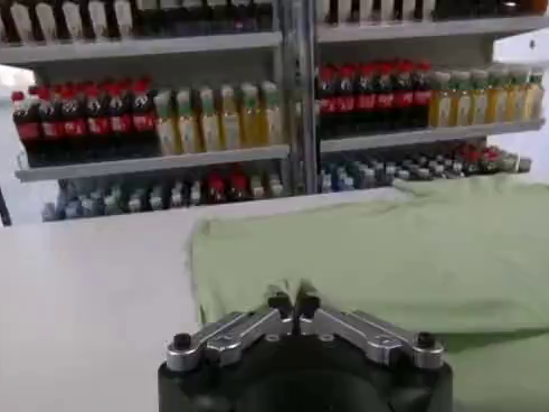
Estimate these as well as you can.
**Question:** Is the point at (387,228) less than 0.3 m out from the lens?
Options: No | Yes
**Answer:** No

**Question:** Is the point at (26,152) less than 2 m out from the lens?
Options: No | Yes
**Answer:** Yes

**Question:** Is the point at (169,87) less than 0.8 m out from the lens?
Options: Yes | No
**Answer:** No

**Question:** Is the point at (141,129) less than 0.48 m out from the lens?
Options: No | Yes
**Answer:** No

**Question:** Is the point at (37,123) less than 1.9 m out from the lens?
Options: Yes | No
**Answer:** Yes

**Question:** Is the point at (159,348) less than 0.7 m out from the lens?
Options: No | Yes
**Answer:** Yes

